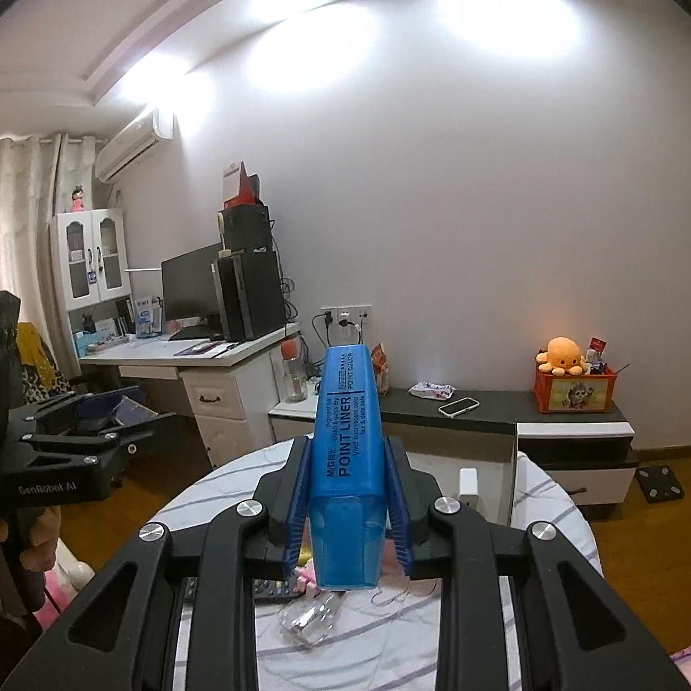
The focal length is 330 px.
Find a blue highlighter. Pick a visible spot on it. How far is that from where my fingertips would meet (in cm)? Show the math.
Where the fingertips would meet: pixel (347, 455), depth ≈ 12.9 cm
Blue highlighter: pixel (346, 454), depth ≈ 10.7 cm
Ahead = object depth - fingertip depth = 10.7 - 12.9 = -2.2 cm
Right of the fingertips ≈ 0.0 cm
Down from the fingertips ≈ -0.6 cm
Distance = sqrt(ahead^2 + right^2 + down^2) = sqrt((-2.2)^2 + 0.0^2 + (-0.6)^2) = 2.3 cm
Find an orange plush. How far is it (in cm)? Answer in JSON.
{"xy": [562, 358], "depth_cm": 101.2}
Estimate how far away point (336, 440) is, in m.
0.112
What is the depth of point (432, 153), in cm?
111.3
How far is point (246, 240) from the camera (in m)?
1.265
